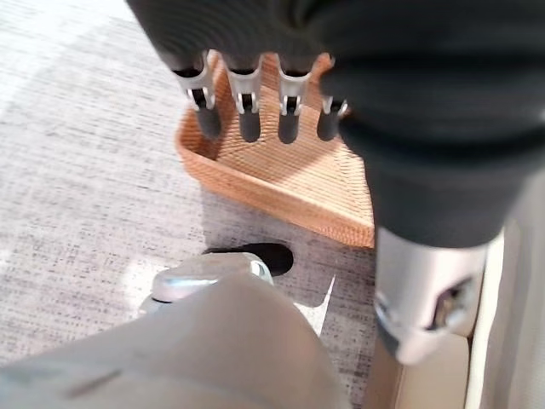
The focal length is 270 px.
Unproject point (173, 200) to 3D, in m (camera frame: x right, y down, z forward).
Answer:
(-0.231, -0.042, 0.581)

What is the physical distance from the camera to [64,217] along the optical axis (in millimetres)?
550

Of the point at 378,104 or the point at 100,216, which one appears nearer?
the point at 378,104

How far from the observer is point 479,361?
0.342 metres

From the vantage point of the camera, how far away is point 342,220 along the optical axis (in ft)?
1.282

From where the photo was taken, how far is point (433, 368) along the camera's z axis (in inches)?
13.94

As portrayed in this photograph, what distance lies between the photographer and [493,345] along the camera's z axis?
0.342m

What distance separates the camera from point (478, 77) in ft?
0.222

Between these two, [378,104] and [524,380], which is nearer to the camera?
[378,104]

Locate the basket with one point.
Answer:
(281, 200)

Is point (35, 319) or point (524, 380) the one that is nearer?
point (524, 380)

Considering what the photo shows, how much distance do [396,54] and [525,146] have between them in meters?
0.048

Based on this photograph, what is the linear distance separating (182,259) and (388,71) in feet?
1.824

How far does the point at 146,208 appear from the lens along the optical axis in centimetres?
57.1

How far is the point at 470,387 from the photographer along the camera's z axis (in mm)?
336

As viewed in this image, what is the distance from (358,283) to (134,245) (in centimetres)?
49.5

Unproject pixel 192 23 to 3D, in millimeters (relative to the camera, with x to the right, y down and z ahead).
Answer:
(-23, -52, 69)

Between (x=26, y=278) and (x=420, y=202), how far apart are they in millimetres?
706
